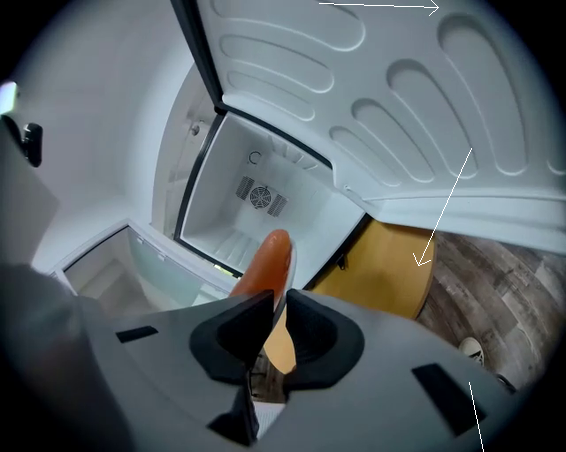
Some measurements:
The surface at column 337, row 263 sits 35 centimetres from the camera.
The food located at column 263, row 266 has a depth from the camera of 13 centimetres.
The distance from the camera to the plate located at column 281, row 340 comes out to 39 centimetres.
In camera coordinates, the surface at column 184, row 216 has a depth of 32 centimetres.
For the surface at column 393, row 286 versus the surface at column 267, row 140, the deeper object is the surface at column 267, row 140.
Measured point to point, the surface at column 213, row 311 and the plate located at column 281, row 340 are 50 centimetres apart.
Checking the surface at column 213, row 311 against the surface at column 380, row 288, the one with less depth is the surface at column 213, row 311.
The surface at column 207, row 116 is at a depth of 207 centimetres.
